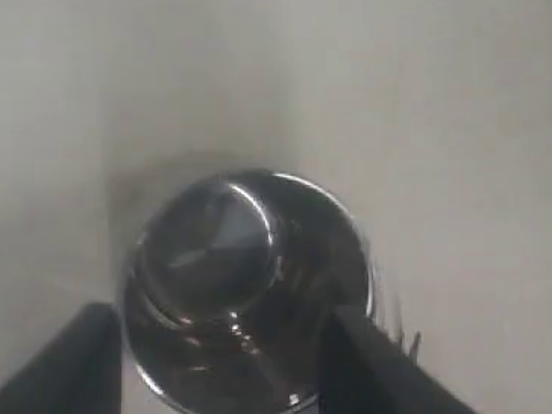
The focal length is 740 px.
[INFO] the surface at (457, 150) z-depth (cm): 30.6
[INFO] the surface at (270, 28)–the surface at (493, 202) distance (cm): 11.5
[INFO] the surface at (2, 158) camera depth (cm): 26.2
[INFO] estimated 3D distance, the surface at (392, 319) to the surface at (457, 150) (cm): 7.2
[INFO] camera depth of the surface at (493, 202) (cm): 31.1
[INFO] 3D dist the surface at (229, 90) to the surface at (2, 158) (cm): 8.7
